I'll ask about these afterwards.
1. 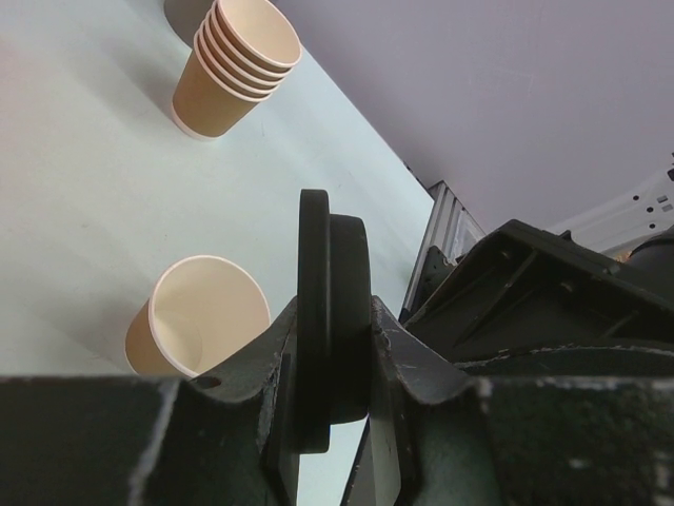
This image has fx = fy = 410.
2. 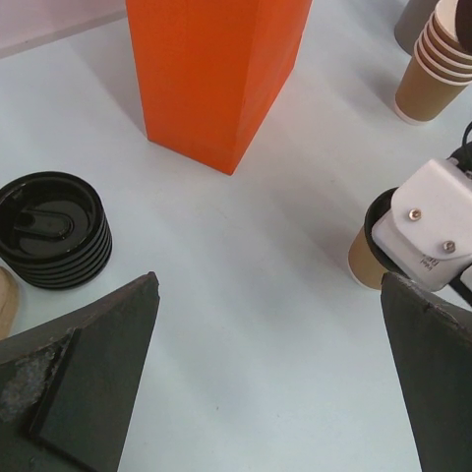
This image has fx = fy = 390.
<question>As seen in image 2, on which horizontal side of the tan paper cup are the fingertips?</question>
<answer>left</answer>
